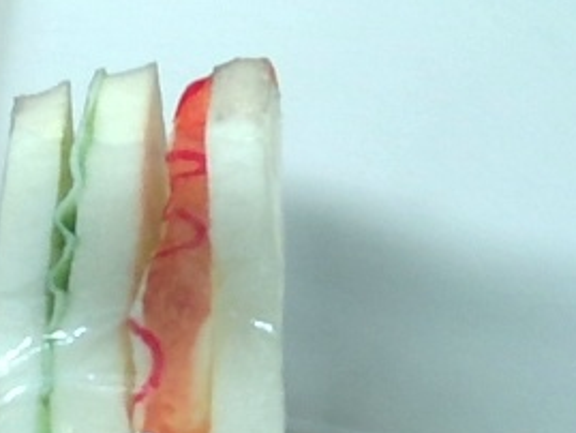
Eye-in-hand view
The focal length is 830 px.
Any sandwich in view?
Answer:
yes
Give me the range from the camera to the point at (157,103). Report lengths in cm. Leave out the unit.
Answer:
14.9
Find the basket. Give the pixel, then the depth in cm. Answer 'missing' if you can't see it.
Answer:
missing
